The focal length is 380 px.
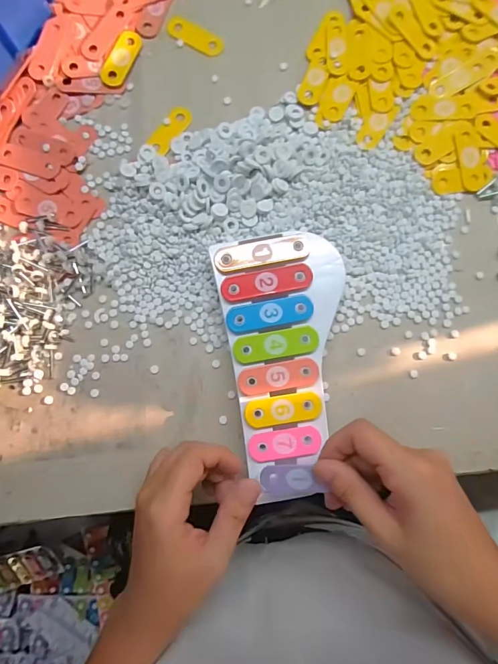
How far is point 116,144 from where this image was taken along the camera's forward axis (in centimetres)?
38.7

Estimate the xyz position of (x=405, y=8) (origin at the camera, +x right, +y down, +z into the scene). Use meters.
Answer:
(0.161, -0.333, 0.387)

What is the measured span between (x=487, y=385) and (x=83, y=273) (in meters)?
0.40

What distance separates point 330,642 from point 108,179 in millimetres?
442

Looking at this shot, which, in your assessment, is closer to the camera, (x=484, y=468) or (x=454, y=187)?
(x=484, y=468)

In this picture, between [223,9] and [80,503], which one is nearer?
[80,503]

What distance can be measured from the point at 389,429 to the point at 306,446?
8.8cm

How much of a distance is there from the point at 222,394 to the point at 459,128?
350 mm

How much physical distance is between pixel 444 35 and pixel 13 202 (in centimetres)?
47.3

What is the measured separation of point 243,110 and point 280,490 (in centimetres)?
37.0

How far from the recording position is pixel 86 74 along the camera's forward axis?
1.272 feet

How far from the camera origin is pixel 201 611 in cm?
29.2

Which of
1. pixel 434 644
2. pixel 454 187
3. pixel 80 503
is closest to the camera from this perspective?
pixel 434 644

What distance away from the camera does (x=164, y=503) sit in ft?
0.82

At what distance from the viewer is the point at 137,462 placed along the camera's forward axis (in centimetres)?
34.5

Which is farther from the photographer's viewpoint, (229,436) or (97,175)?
(97,175)

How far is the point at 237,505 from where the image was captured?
0.838 feet

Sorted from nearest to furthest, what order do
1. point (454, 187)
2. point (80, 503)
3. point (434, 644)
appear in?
point (434, 644), point (80, 503), point (454, 187)

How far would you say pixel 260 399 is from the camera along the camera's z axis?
31.7 centimetres

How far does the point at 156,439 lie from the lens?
348 millimetres

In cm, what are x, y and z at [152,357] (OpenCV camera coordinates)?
(-9.2, 2.4, 35.9)

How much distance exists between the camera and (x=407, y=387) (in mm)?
352

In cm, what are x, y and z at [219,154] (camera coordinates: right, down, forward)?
(-2.7, -16.8, 35.5)
